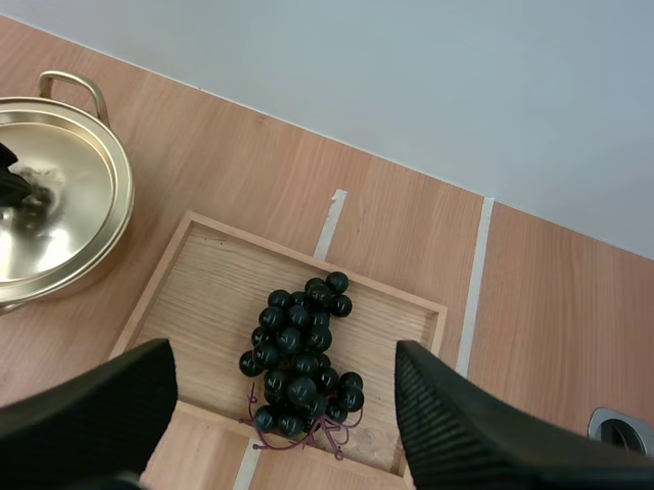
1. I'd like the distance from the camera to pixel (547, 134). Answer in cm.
about 35.4 cm
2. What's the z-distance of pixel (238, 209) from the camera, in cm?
about 40.0 cm
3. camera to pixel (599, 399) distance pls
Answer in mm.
about 396 mm
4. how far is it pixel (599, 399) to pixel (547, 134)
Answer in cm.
about 27.0 cm
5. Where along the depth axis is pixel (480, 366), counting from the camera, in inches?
about 15.2 in
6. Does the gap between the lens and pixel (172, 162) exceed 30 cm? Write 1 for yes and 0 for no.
1
